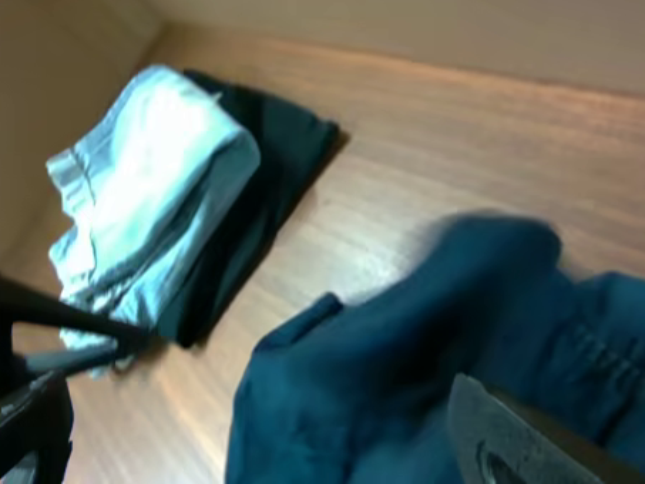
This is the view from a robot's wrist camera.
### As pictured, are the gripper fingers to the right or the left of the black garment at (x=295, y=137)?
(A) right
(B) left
B

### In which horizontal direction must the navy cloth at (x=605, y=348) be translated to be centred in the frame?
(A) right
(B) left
B

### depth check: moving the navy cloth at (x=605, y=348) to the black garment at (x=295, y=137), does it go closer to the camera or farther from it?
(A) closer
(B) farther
B

